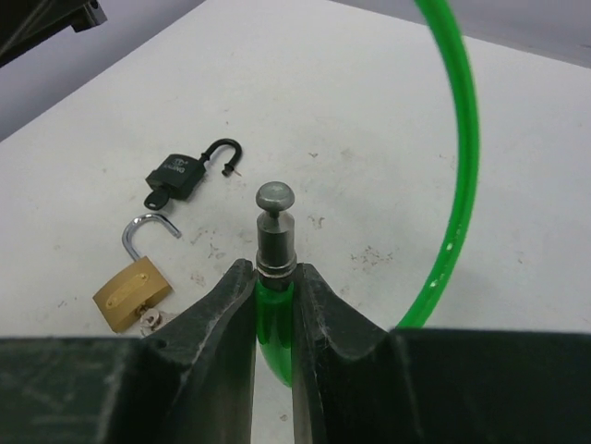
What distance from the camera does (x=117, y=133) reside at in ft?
1.874

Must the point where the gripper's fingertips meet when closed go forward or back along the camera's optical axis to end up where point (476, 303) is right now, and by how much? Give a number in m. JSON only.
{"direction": "forward", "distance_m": 0.189}

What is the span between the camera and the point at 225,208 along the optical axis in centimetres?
44.9

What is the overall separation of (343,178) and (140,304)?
0.246 meters

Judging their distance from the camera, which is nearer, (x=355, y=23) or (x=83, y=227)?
(x=83, y=227)

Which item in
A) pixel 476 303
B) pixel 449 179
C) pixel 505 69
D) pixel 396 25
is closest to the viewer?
pixel 476 303

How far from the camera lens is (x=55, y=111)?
64.0 centimetres

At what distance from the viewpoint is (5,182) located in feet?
1.828

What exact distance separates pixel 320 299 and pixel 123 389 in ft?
0.248

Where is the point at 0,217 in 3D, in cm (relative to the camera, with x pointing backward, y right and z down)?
(-51.6, -39.3, -0.6)

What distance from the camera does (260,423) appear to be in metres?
0.314

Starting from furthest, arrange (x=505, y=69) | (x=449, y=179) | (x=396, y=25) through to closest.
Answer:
(x=396, y=25) → (x=505, y=69) → (x=449, y=179)

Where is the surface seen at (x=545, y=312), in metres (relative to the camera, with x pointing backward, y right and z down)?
(-0.325, 0.199, 0.072)

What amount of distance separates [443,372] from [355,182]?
0.412 meters

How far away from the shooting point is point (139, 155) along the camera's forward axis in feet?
1.745

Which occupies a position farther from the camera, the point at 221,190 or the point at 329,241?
the point at 221,190

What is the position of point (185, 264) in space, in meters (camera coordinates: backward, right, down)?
(-0.417, -0.116, 0.044)

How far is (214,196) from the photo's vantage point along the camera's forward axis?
46.4 cm

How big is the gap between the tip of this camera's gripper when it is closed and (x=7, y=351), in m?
0.118

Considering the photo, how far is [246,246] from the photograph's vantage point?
41.5 centimetres

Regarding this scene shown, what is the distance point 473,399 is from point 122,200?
0.513 metres

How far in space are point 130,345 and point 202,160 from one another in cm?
46.7

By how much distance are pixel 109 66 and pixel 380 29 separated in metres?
0.490

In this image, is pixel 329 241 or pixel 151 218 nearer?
pixel 329 241

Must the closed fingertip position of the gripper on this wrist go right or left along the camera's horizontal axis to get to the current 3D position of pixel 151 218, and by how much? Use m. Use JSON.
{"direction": "left", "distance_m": 0.159}

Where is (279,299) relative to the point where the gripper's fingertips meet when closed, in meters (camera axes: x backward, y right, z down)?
(0.026, 0.003, 0.006)

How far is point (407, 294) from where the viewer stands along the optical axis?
0.354 meters
